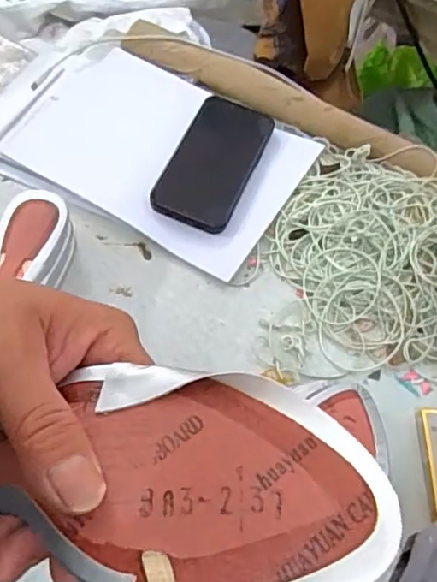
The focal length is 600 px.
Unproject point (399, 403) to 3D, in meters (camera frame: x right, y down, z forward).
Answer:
(0.144, 0.089, 0.473)

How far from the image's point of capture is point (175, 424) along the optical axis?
0.729ft

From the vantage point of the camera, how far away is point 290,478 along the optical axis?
211mm

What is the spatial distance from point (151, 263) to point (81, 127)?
0.164 m

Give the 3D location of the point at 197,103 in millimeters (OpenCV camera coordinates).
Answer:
(-20, -188, 601)

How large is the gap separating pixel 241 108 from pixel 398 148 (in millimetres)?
161

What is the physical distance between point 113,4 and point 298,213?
0.568 metres

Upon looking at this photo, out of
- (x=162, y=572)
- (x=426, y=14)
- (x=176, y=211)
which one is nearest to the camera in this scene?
(x=162, y=572)

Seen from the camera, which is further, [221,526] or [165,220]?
[165,220]

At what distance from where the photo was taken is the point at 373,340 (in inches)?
19.50

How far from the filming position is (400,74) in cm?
134.0

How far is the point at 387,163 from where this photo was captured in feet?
1.885

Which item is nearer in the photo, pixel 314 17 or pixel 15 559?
pixel 15 559

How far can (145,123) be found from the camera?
0.586 meters

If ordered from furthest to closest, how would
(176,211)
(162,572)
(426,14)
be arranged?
(426,14) > (176,211) > (162,572)

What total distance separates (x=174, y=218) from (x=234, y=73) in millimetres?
191

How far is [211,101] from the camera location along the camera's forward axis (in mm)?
606

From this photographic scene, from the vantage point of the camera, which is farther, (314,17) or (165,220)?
(314,17)

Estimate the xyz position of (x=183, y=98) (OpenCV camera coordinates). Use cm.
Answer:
(-3.5, -19.3, 60.3)

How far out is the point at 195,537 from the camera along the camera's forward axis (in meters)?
0.204

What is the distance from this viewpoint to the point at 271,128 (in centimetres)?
59.8

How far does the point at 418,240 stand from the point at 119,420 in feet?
1.222

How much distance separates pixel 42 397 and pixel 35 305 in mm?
43
